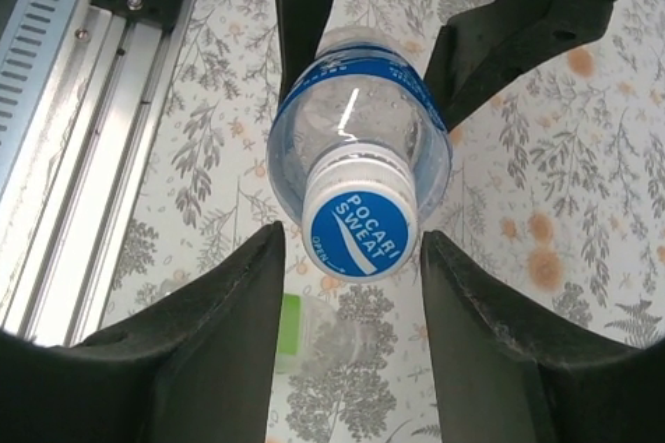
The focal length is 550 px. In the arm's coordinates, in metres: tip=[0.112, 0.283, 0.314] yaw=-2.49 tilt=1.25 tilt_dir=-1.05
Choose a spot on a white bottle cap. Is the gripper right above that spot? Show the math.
White bottle cap: pixel (361, 208)
Going straight down, the gripper lands at: (352, 241)
Gap right in the picture ≈ -0.005 m
Gap up in the picture ≈ 0.004 m
Picture right, in the arm's axes = (cos(yaw), sin(yaw)) = (cos(-2.49), sin(-2.49)) = (-0.795, -0.606)
Picture up, in the arm's axes = (-sin(yaw), cos(yaw)) = (0.606, -0.795)
Move = gap right × picture right + gap up × picture up = -0.005 × (-0.795, -0.606) + 0.004 × (0.606, -0.795) = (0.006, 0.000) m
Goal = tip + move = (0.112, 0.283) + (0.006, 0.000) = (0.118, 0.283) m
Distance to move = √(0.006² + 0.000²) = 0.006 m
Lined up (within 0.02 m)? 0.006 < 0.02, so yes
